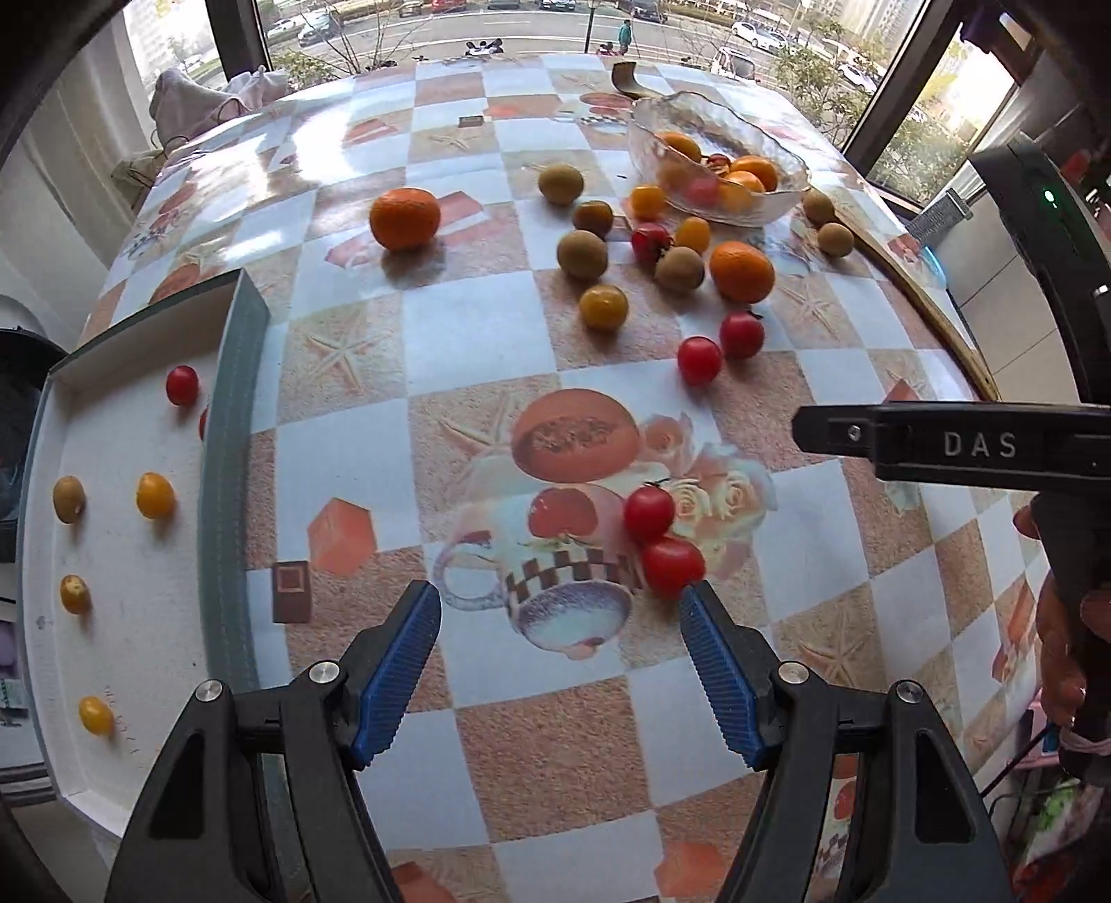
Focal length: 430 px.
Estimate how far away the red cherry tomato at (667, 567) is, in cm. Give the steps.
True size ≈ 2.1 cm
Opposite edges: (648, 583), (694, 546)
Size in pixels = √((694 - 648)² + (583 - 546)²) = 59 px
Depth = focal length × true size / size in pixels = 430 × 2.1 / 59 = 15.3 cm
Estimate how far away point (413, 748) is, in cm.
13.3
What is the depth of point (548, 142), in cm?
24.7
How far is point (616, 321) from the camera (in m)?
0.183
